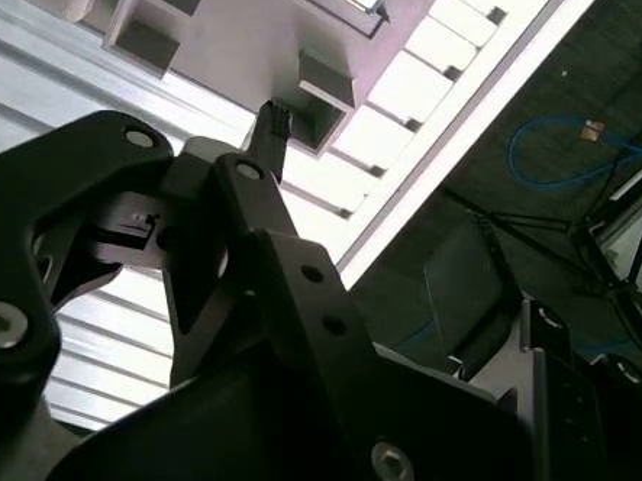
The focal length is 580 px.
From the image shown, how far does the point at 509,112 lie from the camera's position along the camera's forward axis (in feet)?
4.237

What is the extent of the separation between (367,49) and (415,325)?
58.23 inches

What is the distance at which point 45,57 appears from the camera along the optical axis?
328 millimetres

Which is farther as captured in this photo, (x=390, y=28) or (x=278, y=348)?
(x=390, y=28)

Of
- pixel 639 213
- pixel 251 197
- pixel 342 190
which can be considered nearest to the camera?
pixel 251 197

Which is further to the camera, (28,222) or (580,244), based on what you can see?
(580,244)

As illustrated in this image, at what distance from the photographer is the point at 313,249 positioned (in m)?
0.095

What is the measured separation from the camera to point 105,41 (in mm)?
276

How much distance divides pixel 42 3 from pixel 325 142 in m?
0.170

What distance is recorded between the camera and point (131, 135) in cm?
10.5

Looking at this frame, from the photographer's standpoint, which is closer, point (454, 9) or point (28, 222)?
point (28, 222)

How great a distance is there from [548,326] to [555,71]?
1269 mm

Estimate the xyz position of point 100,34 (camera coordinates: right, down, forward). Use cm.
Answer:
(-12.5, -11.7, 32.2)

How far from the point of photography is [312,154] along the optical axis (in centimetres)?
32.0

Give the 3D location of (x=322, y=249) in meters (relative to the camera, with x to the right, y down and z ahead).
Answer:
(0.000, 0.002, 0.096)

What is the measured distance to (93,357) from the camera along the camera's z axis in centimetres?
48.9

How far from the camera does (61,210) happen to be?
3.26 inches

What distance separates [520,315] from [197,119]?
0.912ft

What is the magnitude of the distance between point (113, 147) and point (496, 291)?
0.279 ft

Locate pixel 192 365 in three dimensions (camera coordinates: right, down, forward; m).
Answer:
(-0.023, 0.022, 0.101)

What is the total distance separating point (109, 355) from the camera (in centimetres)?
48.8

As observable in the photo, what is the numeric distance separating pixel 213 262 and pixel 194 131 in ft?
0.883

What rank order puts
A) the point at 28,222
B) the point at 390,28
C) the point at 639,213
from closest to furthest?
the point at 28,222 < the point at 390,28 < the point at 639,213
